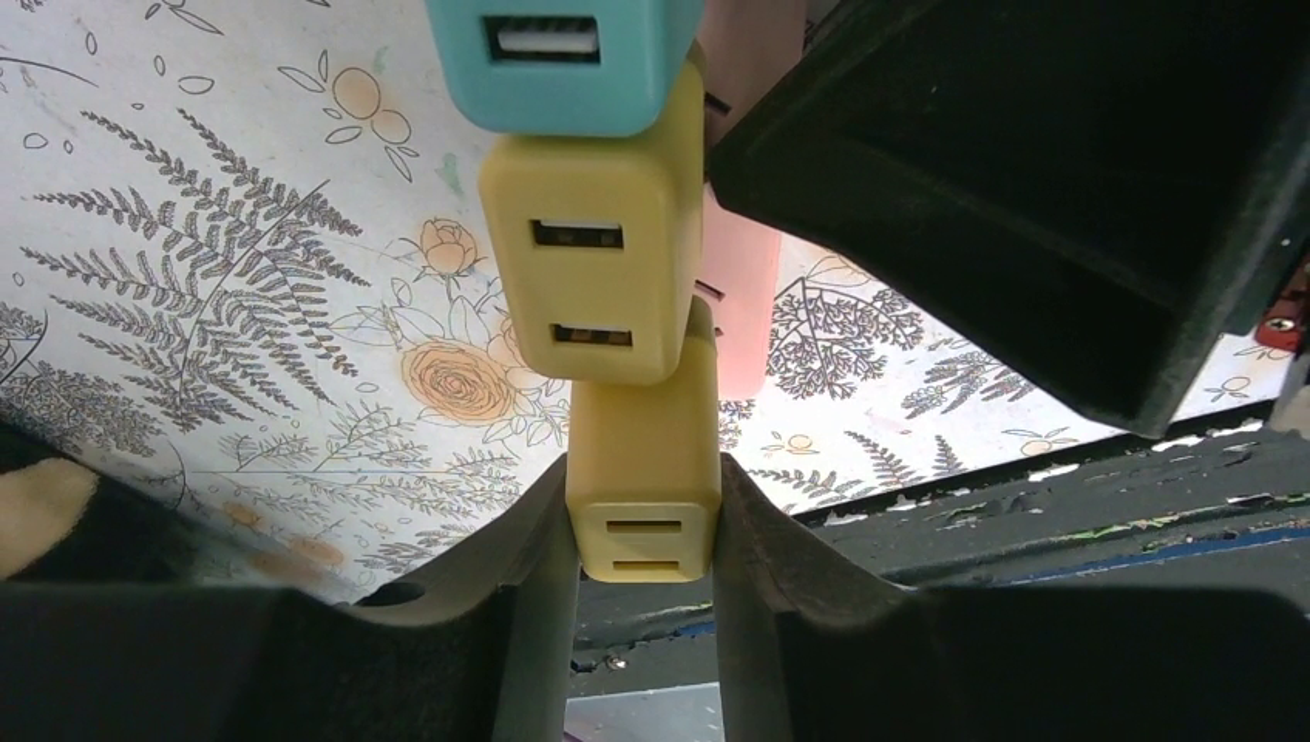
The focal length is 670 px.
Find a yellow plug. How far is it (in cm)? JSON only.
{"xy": [643, 486], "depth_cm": 10.6}
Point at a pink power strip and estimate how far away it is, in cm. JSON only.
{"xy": [739, 266], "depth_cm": 14.2}
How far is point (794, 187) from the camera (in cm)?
10.8
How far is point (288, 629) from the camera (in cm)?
3.3
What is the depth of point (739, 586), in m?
0.09
